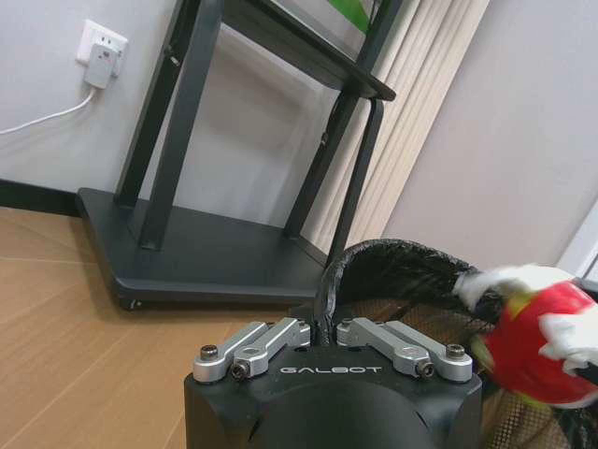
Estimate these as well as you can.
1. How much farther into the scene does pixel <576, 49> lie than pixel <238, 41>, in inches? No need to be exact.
6 inches.
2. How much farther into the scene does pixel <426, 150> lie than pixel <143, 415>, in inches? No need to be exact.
37 inches.
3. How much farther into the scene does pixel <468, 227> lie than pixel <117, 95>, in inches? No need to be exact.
17 inches.
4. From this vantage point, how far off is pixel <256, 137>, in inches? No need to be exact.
44 inches.
